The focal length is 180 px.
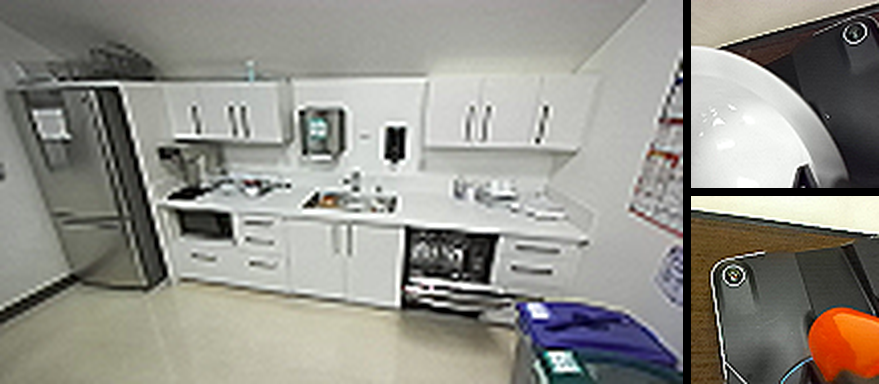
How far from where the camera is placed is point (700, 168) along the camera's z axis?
15.6 centimetres

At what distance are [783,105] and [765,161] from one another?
2.53 inches

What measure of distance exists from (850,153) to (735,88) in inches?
12.88

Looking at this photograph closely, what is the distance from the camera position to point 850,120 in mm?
398

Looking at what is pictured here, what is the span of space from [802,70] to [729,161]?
0.36 m

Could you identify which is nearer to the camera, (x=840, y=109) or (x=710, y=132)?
(x=710, y=132)

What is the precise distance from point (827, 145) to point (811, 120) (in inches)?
0.68

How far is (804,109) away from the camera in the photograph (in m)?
0.11

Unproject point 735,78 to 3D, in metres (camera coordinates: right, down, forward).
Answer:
(-0.033, -0.010, 0.122)

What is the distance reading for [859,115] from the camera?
391 millimetres

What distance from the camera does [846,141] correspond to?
0.39 meters

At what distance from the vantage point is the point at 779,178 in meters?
0.15

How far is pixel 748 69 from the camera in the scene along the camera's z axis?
0.368ft

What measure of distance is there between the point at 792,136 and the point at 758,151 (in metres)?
0.03

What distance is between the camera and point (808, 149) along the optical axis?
11.2cm

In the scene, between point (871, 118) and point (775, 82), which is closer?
point (775, 82)

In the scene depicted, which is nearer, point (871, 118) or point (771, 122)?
point (771, 122)

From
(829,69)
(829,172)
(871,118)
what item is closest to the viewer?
(829,172)

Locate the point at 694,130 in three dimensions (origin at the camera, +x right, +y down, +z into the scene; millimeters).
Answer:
(-78, 32, 158)

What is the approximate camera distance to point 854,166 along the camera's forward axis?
36.9 centimetres

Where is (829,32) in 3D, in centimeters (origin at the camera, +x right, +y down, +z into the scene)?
(11.8, -16.0, 47.0)

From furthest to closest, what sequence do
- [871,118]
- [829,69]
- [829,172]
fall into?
[829,69], [871,118], [829,172]

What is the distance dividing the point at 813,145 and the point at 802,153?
31mm
